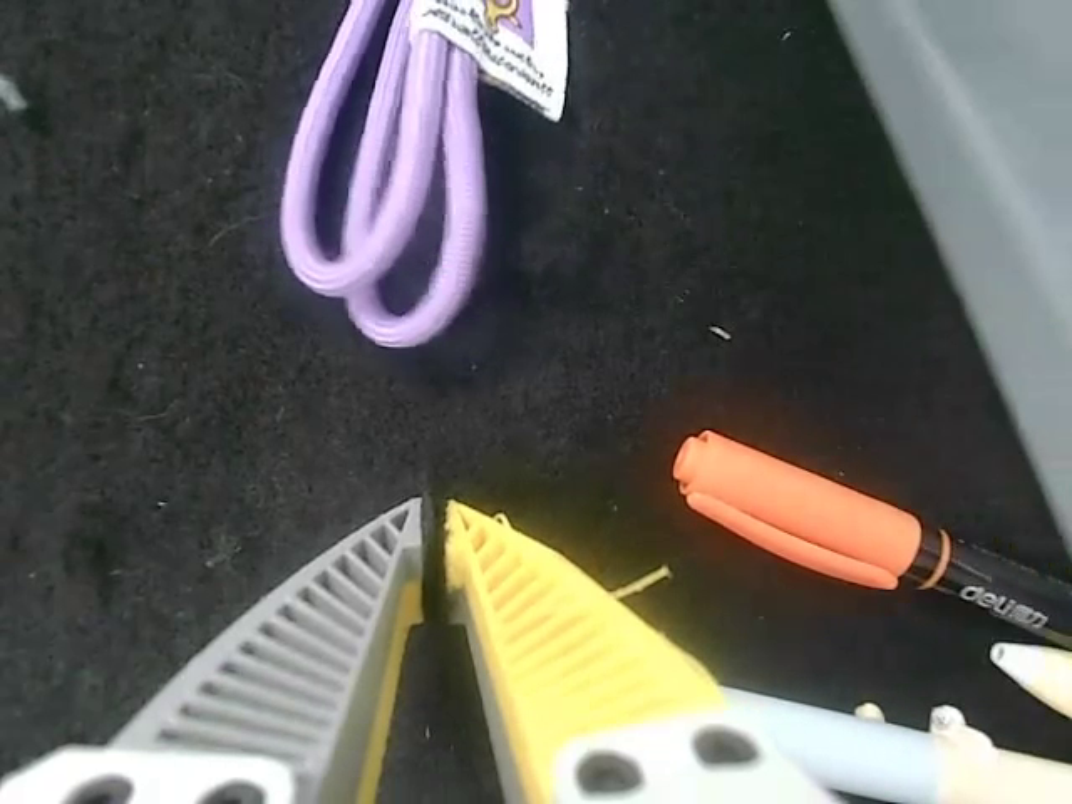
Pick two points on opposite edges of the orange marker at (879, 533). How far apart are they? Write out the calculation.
True size ≈ 1.4 cm
Edges: (860, 583), (891, 506)
Size in pixels = √((891 − 860)² + (583 − 506)²) = 83 px
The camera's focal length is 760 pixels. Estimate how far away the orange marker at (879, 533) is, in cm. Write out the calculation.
Distance = focal length × true size ÷ size in pixels = 760 × 1.4 ÷ 83 = 12.8 cm
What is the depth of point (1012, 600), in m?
0.130
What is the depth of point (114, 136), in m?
0.141
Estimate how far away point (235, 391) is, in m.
0.137
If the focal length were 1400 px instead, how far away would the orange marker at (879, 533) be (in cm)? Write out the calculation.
Distance = focal length × true size ÷ size in pixels = 1400 × 1.4 ÷ 83 = 23.6 cm
